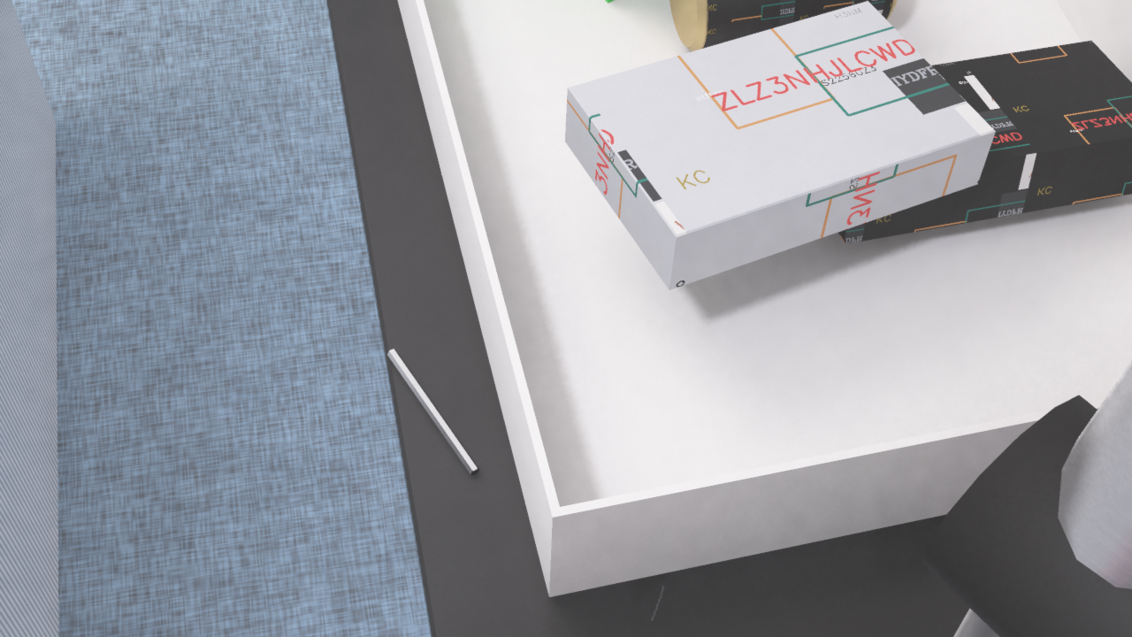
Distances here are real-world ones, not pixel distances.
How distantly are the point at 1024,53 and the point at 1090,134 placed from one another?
0.263ft

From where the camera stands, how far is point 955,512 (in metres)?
0.459

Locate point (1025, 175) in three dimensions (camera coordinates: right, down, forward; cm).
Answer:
(23.9, -7.4, 76.7)

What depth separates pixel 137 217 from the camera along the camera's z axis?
183.2 centimetres

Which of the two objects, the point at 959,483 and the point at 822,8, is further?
the point at 822,8

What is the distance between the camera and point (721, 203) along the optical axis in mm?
677

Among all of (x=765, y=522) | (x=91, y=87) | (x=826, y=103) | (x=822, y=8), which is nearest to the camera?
(x=765, y=522)

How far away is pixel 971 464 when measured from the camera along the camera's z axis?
66.3 cm

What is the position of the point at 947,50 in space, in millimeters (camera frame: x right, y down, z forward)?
(228, -160, 883)

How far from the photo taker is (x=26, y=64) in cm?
179.0

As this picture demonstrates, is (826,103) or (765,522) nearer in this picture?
(765,522)

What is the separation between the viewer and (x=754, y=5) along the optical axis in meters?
0.833

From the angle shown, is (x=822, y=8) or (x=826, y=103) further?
(x=822, y=8)

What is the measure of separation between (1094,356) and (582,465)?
27.0 centimetres

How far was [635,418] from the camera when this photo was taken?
724 millimetres

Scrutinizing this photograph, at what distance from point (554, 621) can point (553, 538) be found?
0.189ft

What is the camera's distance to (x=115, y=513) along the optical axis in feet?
5.208

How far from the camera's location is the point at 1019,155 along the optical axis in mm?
757

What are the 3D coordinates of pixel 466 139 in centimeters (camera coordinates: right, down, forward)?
(-5.6, -10.1, 83.0)

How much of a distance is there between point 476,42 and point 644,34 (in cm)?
10.1

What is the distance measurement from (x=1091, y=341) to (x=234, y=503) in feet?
3.497

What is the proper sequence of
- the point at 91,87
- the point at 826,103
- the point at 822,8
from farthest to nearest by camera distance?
the point at 91,87, the point at 822,8, the point at 826,103

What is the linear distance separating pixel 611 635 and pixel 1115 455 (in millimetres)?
295
